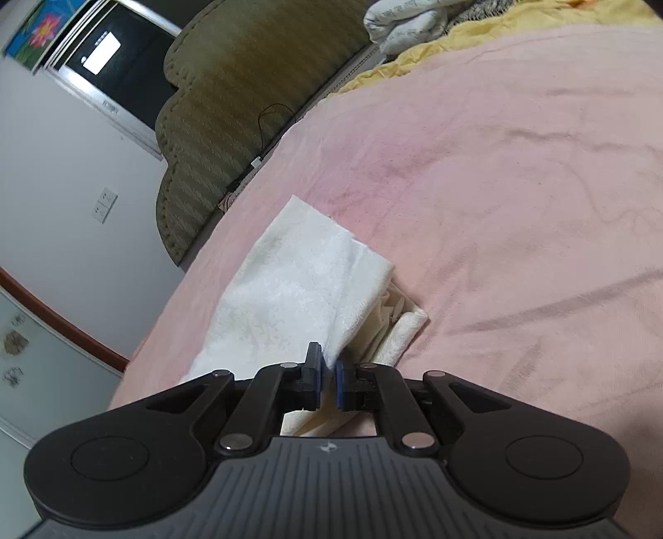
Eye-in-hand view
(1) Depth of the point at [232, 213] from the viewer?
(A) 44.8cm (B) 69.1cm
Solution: (B)
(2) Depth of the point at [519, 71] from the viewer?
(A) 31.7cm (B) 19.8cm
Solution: (B)
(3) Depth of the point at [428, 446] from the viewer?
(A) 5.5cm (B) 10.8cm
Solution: (A)
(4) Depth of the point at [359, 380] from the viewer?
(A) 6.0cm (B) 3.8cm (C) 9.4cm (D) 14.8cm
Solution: (C)
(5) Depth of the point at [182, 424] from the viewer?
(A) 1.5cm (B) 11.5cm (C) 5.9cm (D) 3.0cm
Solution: (C)
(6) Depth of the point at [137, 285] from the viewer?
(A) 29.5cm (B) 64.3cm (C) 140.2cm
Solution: (C)
